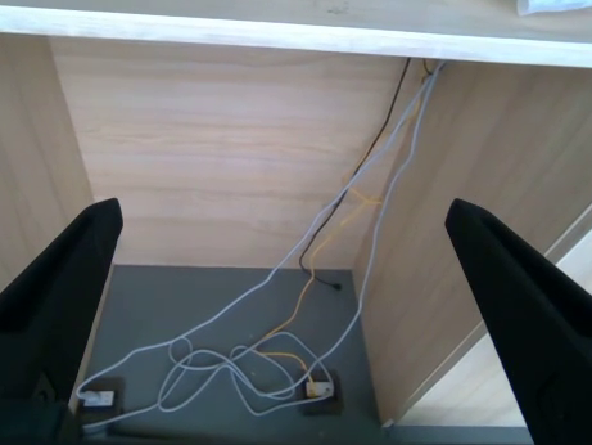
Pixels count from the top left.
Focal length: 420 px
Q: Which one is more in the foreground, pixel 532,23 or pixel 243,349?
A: pixel 532,23
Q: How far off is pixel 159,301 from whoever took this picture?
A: about 119.5 centimeters
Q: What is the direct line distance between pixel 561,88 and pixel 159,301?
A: about 101.9 centimeters
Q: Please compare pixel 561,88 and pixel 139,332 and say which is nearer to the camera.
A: pixel 561,88
